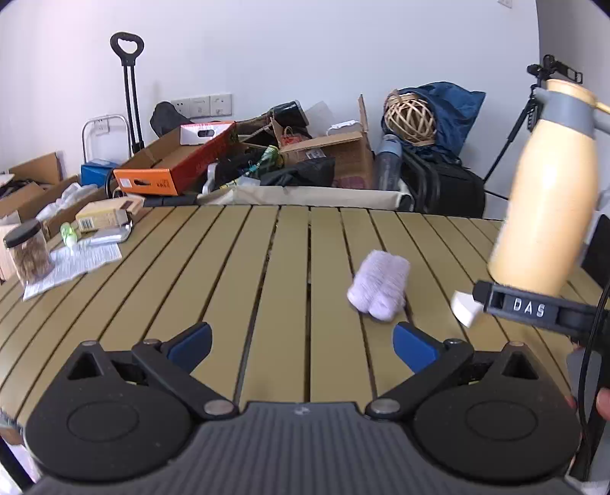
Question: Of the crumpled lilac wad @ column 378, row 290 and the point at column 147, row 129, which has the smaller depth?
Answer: the crumpled lilac wad @ column 378, row 290

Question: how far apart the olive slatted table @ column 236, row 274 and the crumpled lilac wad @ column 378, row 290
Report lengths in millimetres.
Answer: 188 millimetres

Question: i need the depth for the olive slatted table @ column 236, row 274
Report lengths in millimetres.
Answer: 374 millimetres

